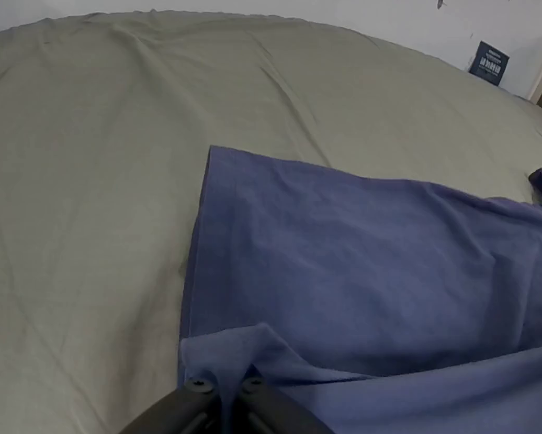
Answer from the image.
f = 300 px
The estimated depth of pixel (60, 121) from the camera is 25cm.
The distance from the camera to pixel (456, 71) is 72cm.
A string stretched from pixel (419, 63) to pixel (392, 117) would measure 43cm.
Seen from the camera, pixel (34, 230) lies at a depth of 17cm.
